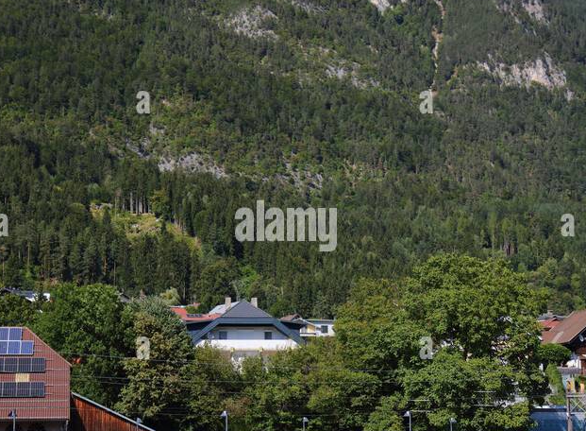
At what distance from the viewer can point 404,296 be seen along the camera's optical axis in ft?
205

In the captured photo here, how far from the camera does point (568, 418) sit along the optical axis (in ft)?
171

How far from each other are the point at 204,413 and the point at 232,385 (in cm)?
420

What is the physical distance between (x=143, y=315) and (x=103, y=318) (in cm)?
314

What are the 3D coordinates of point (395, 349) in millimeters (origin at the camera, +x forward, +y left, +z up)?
(58123, -6174, -8031)

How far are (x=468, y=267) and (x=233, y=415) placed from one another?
17.7 m

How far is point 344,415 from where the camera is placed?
5893 cm

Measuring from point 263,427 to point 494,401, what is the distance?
1395 centimetres

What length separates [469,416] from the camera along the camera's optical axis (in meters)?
54.7

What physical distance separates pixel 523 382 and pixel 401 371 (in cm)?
700

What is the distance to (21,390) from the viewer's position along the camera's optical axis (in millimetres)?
53705

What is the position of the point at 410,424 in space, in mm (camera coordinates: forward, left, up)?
(53107, -6446, -11522)

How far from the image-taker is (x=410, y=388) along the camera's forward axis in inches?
2183

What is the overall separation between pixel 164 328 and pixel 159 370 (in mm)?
5314

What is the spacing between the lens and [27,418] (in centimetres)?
5171

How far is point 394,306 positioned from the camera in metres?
68.9

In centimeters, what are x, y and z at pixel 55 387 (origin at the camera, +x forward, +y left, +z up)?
(5487, 1354, -981)

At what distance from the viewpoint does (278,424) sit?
60.0 metres
